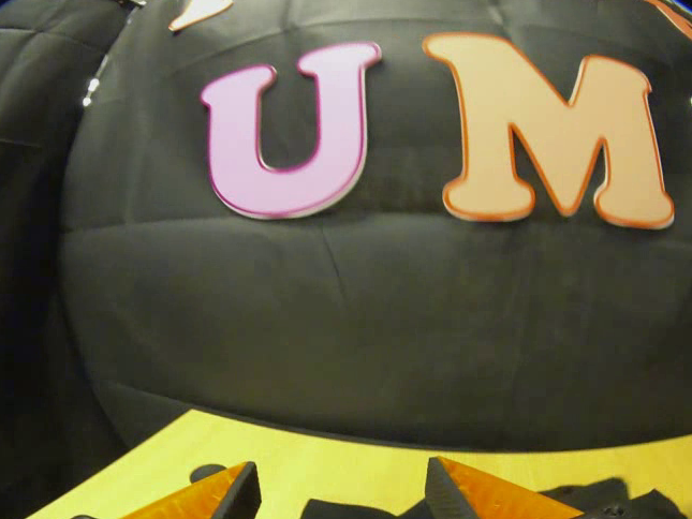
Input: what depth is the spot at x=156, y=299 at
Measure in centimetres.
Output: 48.3 centimetres, roughly.
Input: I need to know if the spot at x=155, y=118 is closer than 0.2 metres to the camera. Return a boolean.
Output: false
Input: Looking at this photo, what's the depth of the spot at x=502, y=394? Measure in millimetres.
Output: 378 millimetres, roughly.
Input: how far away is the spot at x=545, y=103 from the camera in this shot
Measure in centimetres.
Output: Depth: 33.5 centimetres.
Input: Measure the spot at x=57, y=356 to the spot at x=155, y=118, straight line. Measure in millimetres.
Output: About 610 millimetres.
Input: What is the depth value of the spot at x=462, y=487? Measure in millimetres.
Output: Estimated at 100 millimetres.
